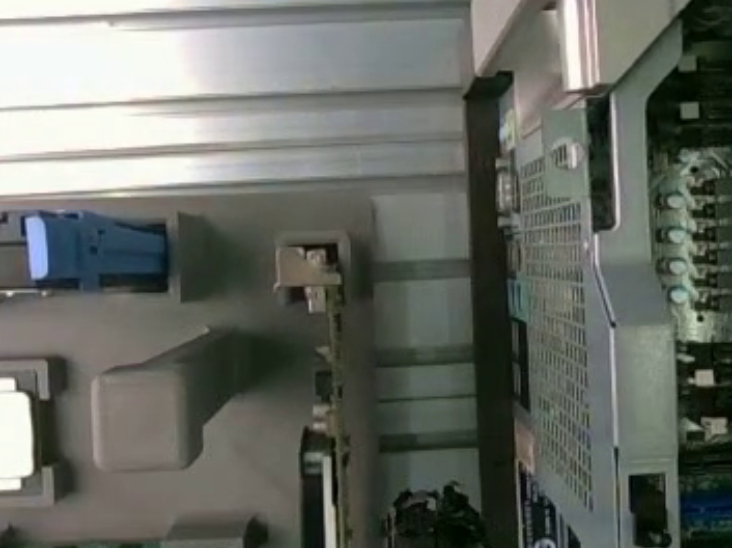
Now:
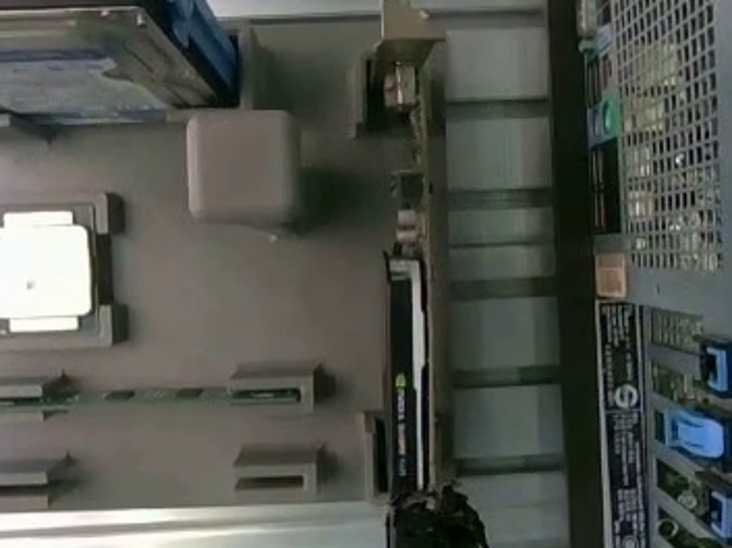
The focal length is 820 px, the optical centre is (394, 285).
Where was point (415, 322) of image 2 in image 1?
[327, 514]
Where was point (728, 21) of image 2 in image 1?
[592, 296]
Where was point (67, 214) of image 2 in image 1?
[10, 382]
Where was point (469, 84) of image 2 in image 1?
[397, 247]
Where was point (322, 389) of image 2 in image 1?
[254, 541]
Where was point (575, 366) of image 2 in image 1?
[496, 521]
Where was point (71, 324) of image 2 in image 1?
[15, 485]
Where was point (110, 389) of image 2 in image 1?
[54, 541]
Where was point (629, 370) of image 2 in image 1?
[547, 525]
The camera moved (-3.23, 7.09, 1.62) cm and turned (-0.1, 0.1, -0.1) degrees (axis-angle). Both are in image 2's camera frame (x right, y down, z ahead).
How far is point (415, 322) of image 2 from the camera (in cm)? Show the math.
Same point in image 1: (327, 514)
Lens distortion: small
Without the rotation = (327, 514) rotated by (0.1, -0.1, 0.1) degrees = (325, 512)
Parallax in y = 512 - 322 = 190 px
Pixels from centre = 512 - 285 = 227 px
Depth = (focal length * move down - pixels from centre * move ahead) / parallax = (820 * 7.09 - 227 * 1.62) / 190 = (5813.8 - 367.74) / 190 = 5446.06 / 190 = 28.7 cm
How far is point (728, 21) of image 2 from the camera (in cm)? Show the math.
Same point in image 1: (592, 296)
Lens distortion: small
Without the rotation = (592, 296) rotated by (0.1, -0.1, 0.1) degrees = (590, 295)
Parallax in y = 295 - 21 = 274 px
Pixels from centre = 295 - 285 = 10 px
Depth = (focal length * move down - pixels from centre * move ahead) / parallax = (820 * 7.09 - 10 * 1.62) / 274 = (5813.8 - 16.2) / 274 = 5797.6 / 274 = 21.2 cm
